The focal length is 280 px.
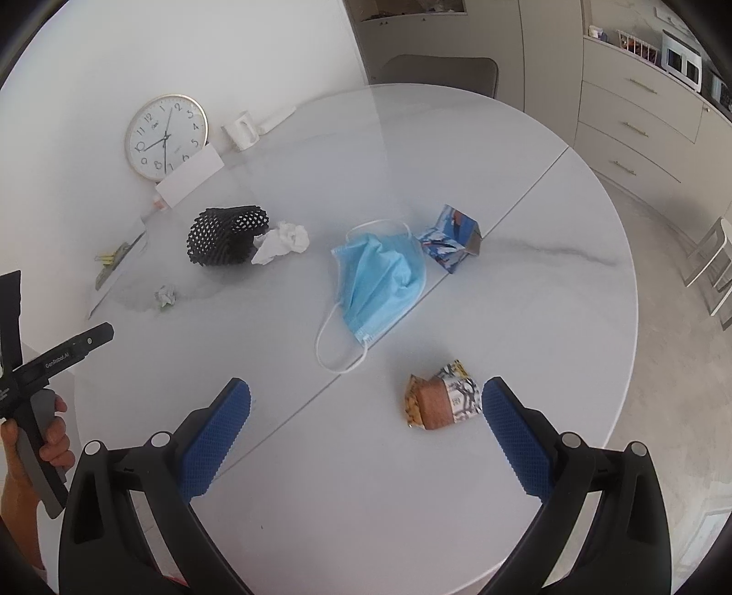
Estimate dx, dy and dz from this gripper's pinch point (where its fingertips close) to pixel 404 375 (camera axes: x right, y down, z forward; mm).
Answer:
(35, 30, 121)

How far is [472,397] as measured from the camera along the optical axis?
212mm

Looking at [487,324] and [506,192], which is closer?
[487,324]

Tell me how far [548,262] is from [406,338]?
0.610ft

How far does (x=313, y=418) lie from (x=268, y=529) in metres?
0.131

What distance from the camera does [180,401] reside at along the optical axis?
0.962 feet

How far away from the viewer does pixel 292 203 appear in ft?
1.427

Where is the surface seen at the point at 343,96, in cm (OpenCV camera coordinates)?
(-6.8, -64.6, 71.3)

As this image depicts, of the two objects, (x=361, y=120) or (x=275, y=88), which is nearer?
(x=361, y=120)

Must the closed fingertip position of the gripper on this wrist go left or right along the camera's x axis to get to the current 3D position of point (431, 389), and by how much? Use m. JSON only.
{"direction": "right", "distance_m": 0.051}

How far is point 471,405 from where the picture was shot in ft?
0.693

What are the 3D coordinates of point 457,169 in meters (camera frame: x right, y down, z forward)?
(0.142, -0.204, 0.384)

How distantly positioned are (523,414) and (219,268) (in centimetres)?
43.6

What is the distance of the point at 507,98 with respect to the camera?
1.391 metres

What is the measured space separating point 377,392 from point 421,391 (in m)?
0.051

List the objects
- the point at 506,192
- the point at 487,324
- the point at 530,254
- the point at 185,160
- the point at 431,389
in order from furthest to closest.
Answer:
the point at 185,160 > the point at 506,192 > the point at 530,254 > the point at 487,324 > the point at 431,389

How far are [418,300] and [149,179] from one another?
83.2 centimetres

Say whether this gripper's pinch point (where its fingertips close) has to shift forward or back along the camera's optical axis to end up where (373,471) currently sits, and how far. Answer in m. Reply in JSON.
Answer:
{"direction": "forward", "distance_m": 0.082}

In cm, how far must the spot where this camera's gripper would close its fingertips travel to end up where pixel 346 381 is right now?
13.8

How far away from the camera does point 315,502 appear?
0.672 feet

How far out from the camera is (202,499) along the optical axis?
0.722 ft

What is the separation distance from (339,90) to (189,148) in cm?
57.7

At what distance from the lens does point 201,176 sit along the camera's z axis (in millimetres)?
619

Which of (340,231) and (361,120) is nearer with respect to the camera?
(340,231)

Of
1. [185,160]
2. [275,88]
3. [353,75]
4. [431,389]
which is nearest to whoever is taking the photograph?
[431,389]

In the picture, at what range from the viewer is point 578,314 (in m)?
0.229

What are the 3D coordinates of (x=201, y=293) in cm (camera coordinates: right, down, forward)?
(-25.3, -1.3, 38.3)
